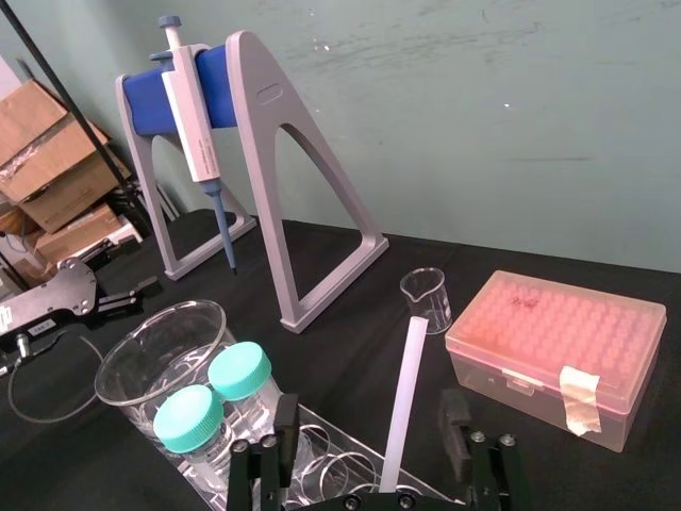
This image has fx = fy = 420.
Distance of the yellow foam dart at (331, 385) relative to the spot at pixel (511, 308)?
No yellow foam dart in view.
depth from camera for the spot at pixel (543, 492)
Around 0.247 metres.
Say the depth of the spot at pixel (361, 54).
Around 0.719 metres.
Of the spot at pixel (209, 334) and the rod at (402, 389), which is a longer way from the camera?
The spot at pixel (209, 334).
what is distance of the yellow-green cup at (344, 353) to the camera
Yellow-green cup not found.
